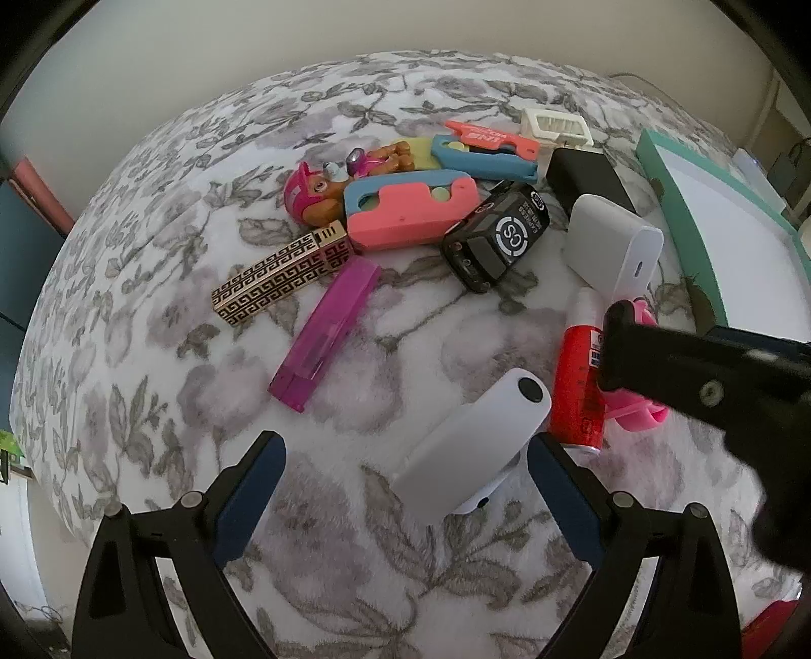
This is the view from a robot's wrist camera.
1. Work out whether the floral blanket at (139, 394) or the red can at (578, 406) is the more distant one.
floral blanket
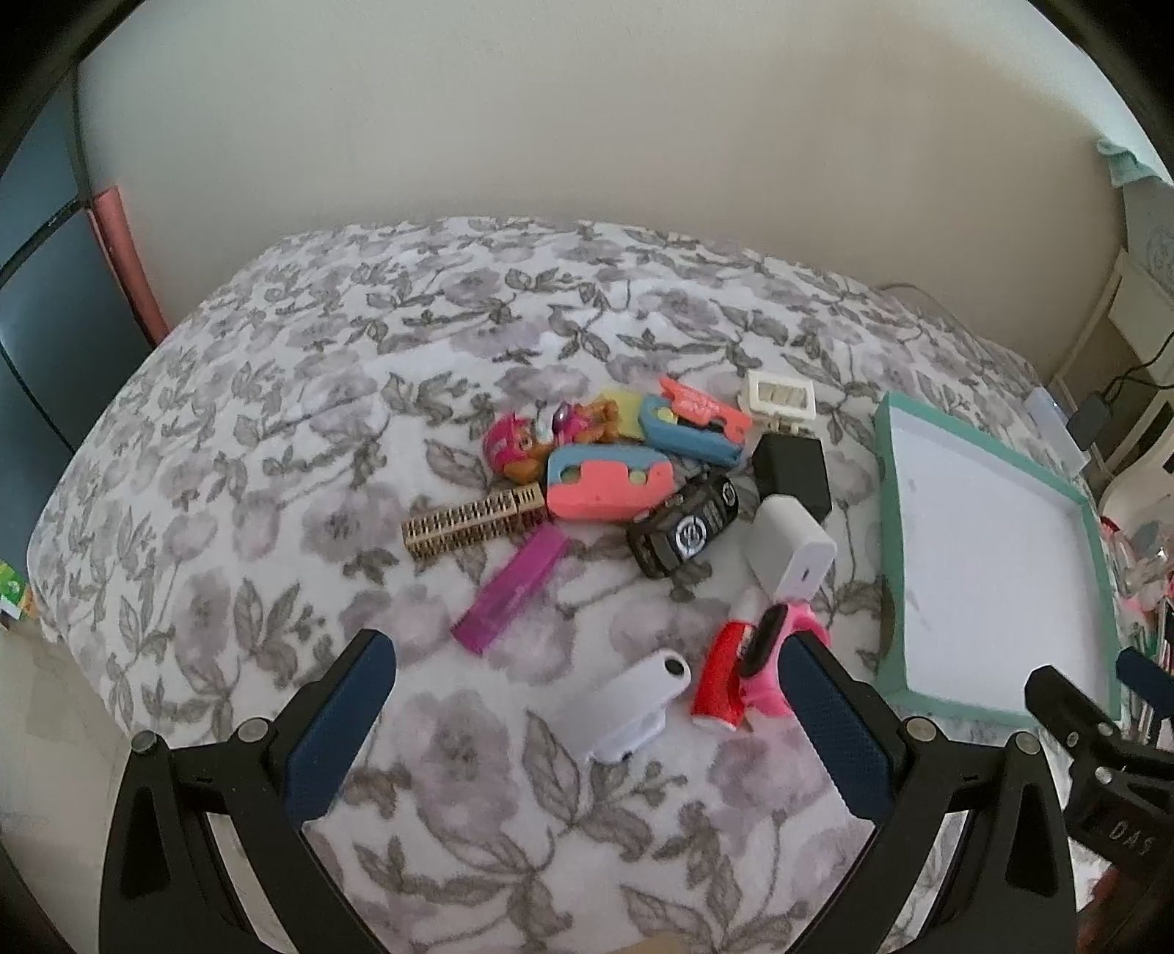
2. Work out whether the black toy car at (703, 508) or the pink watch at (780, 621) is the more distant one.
black toy car
